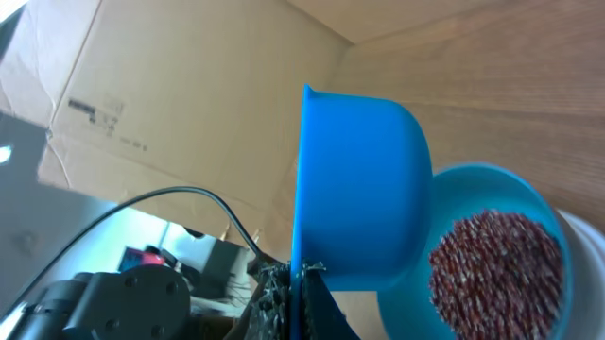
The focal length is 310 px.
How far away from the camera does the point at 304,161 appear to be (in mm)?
99

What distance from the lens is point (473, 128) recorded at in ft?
1.294

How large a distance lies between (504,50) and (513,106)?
0.312ft

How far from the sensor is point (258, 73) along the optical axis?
3.183ft

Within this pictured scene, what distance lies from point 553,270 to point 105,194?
1150 millimetres

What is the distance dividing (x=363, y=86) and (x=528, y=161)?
18.84 inches

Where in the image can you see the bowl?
(474, 183)

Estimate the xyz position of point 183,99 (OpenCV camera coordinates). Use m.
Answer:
(-0.366, -0.218, 0.964)

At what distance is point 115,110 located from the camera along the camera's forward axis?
0.950m

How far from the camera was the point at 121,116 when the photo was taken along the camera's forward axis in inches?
37.67

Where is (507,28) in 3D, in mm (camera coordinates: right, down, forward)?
(280, -189, 410)

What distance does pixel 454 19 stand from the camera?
1.717 ft

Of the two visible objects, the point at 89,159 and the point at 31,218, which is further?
the point at 31,218

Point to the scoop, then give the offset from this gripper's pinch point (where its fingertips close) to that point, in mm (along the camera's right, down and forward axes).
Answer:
(365, 179), offset (21, -31, 5)

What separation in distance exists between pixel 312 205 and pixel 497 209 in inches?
9.46

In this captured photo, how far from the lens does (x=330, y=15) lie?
2.598 ft

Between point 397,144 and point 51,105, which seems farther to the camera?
point 51,105

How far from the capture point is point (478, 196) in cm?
27.4

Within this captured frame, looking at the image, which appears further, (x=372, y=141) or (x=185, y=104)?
(x=185, y=104)
